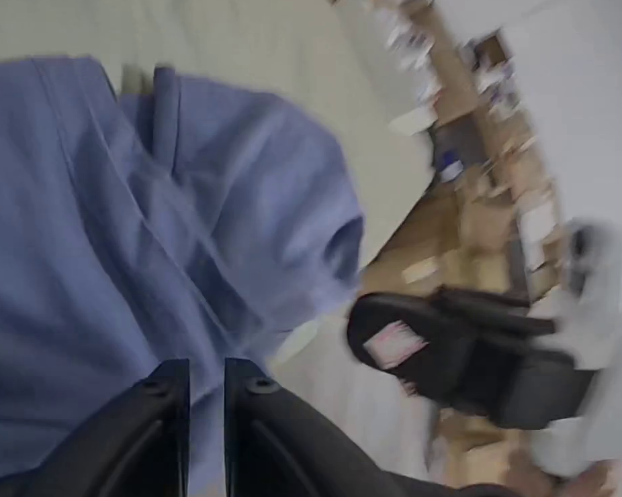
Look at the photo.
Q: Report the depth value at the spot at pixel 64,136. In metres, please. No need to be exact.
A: Around 0.13 metres.
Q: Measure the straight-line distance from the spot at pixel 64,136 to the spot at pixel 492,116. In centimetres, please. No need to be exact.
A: Approximately 249 centimetres.
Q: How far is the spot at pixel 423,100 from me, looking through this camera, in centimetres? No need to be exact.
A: It's roughly 81 centimetres from the lens.
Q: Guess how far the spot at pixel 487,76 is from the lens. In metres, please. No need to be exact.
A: It's roughly 2.10 metres from the lens.
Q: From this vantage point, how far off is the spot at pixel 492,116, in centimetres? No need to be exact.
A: 215 centimetres from the camera.
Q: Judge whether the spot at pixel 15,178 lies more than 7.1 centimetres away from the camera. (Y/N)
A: Y
